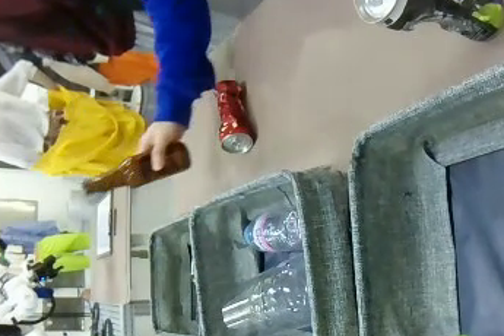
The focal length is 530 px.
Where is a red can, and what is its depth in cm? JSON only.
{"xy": [238, 136], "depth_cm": 84.3}
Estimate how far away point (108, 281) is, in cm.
274.5
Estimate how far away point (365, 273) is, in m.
0.451
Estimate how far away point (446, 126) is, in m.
0.429
